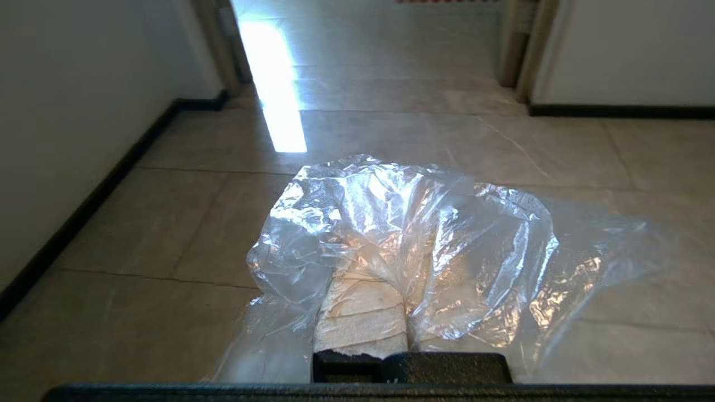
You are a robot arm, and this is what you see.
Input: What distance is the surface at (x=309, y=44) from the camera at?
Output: The surface at (x=309, y=44) is at a depth of 1.854 metres.
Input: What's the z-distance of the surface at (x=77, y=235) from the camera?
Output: The scene depth at the surface at (x=77, y=235) is 1.047 metres.
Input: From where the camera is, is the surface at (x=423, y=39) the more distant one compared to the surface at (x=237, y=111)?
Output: Yes
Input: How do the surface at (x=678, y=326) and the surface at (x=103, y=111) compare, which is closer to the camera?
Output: In the depth comparison of the surface at (x=678, y=326) and the surface at (x=103, y=111), the closer one is the surface at (x=678, y=326).
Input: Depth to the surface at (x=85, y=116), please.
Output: As far as I can tell, the surface at (x=85, y=116) is 1.066 metres from the camera.
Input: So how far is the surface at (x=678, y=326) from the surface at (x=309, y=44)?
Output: The surface at (x=678, y=326) and the surface at (x=309, y=44) sit about 1.788 metres from each other.
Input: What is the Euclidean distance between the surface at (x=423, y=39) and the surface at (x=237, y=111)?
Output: As the crow flies, the surface at (x=423, y=39) to the surface at (x=237, y=111) is 0.987 metres.
